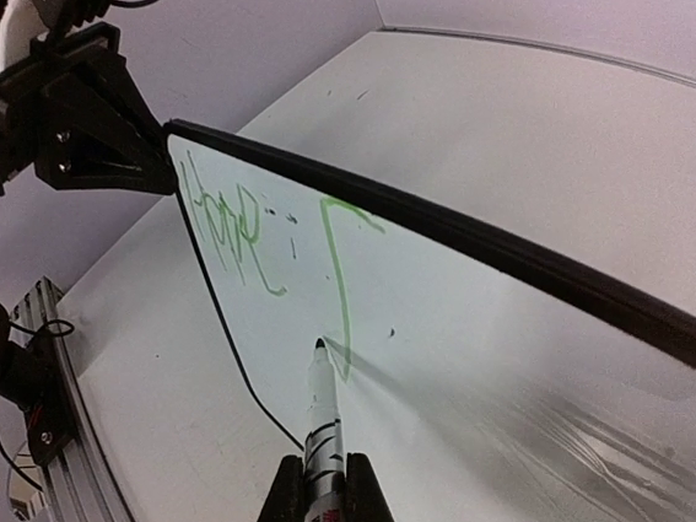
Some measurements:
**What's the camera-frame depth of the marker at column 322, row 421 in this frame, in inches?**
4.1 inches.

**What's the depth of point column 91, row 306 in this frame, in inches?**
18.6 inches.

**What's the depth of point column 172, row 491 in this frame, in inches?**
11.3 inches.

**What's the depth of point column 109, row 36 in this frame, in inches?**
7.5 inches.

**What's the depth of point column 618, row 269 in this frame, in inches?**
11.0 inches.

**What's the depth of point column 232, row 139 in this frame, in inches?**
5.2 inches.

